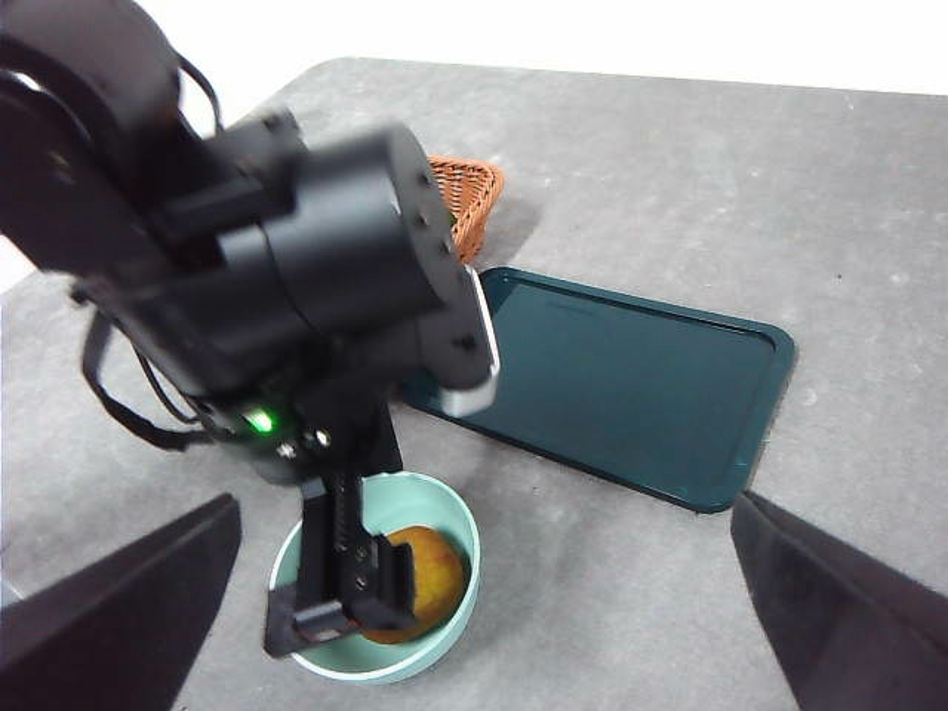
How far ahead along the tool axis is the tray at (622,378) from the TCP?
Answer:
13.5 in or so.
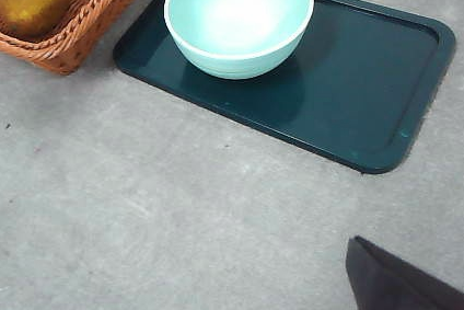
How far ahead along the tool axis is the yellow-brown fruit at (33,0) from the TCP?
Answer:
14.2 in or so.
